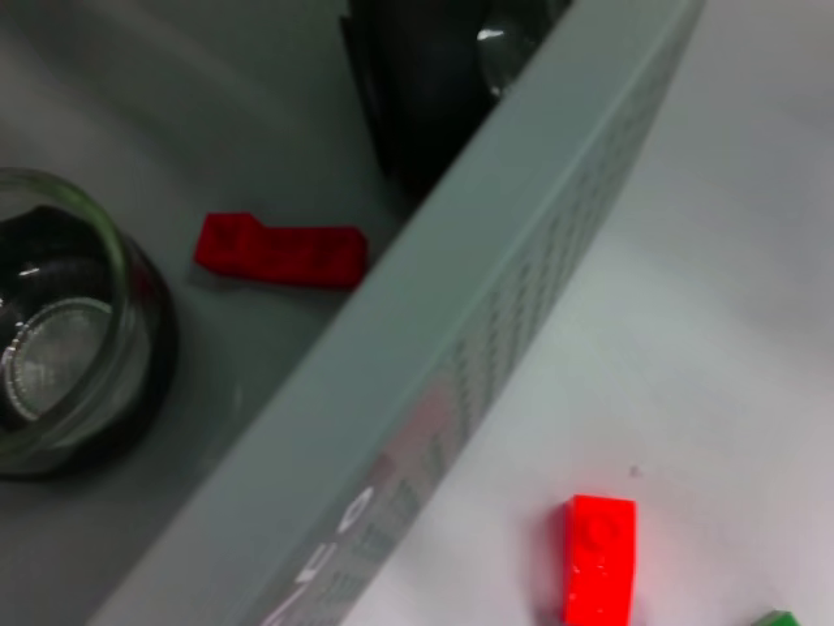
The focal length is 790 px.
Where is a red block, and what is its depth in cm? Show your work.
Position in the image: (601, 527)
Endpoints: (567, 560), (635, 562)
Apparent size = √((635 - 567)² + (562 - 560)²) = 68 px
Actual size ≈ 1.6 cm
Depth = focal length · actual size / apparent size = 790 · 1.6 / 68 = 18.6 cm
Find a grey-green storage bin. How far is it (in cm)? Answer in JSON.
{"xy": [319, 414], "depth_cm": 7.1}
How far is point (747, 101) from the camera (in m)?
0.249
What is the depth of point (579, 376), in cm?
22.8
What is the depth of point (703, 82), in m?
0.252
